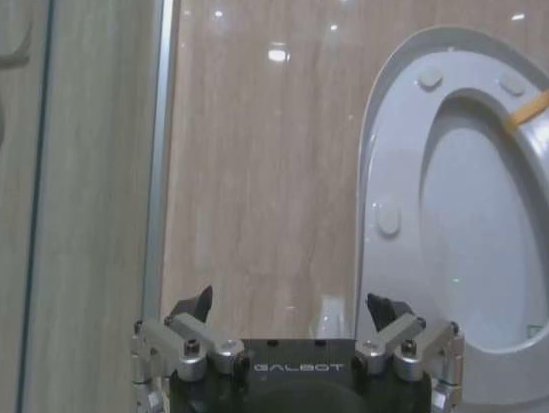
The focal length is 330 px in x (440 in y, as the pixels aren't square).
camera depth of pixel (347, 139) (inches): 31.0
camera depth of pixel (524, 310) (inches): 18.7
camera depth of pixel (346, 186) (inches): 30.6
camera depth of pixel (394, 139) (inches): 20.8
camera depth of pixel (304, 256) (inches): 30.1
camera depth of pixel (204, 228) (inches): 30.1
